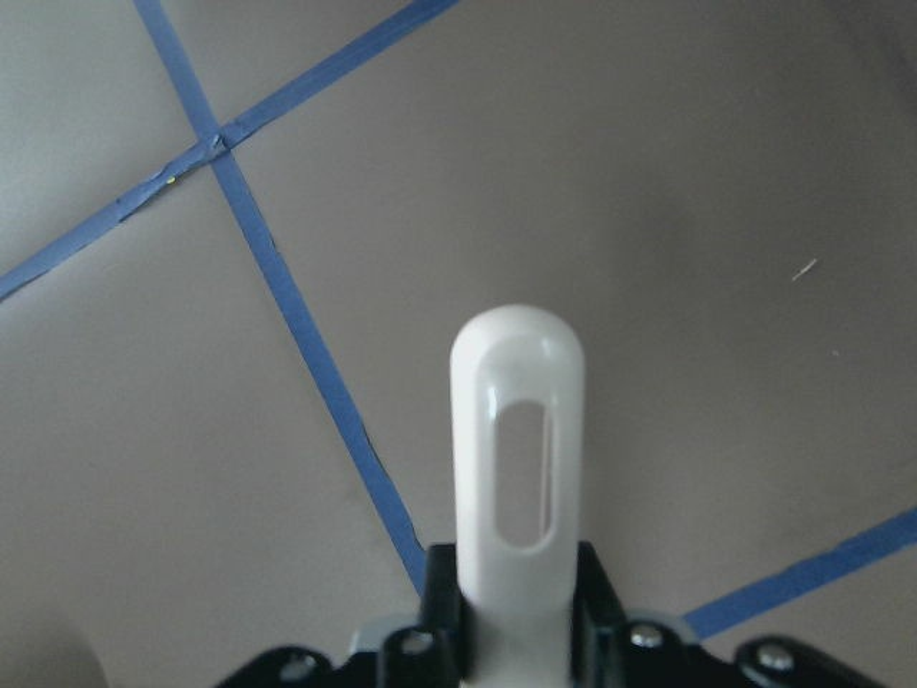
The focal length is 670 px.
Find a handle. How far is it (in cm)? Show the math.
Location: (517, 354)
Edges: (456, 496), (578, 496)
Size in the image = 578 - 456 = 122 px
True size ~ 2.5 cm
Distance = focal length * true size / size in the image = 670 * 2.5 / 122 = 13.7 cm
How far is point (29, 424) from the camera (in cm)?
27.8
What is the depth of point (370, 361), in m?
0.25
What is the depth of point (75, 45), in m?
0.28
